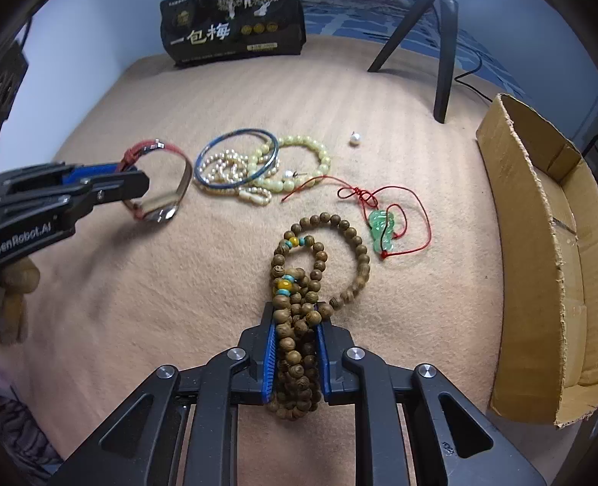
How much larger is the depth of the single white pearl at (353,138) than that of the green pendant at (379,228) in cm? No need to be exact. 3 centimetres
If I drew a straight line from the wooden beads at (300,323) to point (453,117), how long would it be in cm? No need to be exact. 26 centimetres
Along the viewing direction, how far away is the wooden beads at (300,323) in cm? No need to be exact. 10 centimetres
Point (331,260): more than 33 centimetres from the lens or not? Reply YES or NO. NO
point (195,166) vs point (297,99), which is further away point (297,99)
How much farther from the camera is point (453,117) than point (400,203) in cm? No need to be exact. 4 centimetres
